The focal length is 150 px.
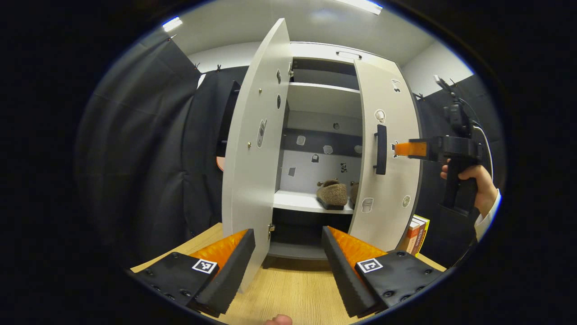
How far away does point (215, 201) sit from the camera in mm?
1038

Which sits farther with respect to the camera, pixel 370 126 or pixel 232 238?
pixel 370 126

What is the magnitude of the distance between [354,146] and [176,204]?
53.00 inches

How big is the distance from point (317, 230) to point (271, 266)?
0.351 m

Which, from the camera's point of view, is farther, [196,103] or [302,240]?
[196,103]

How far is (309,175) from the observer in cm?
78.2

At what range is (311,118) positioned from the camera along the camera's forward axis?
765 mm

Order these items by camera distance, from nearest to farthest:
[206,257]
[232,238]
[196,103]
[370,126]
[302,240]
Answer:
[206,257] < [232,238] < [370,126] < [302,240] < [196,103]

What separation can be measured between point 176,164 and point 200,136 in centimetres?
31.6

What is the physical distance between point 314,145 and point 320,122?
0.152 metres

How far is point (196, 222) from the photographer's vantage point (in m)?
0.971

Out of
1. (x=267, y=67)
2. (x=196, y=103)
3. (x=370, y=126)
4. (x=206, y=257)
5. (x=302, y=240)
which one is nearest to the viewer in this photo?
(x=206, y=257)

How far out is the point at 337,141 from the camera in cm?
76.1

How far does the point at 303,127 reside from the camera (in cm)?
77.4

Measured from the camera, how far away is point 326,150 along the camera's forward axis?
0.771 meters

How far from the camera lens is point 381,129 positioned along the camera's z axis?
33.1 cm

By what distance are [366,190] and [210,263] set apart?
1.334ft

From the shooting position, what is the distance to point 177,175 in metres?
0.897

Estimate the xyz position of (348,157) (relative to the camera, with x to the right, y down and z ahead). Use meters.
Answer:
(0.346, -0.045, 0.763)

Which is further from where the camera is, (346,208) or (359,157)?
(359,157)

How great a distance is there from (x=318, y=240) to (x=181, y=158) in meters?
1.173

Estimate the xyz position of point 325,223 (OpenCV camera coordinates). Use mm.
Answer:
(222, 392, 764)

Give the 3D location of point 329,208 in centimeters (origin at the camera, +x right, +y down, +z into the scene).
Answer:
(13.7, 16.0, 43.4)
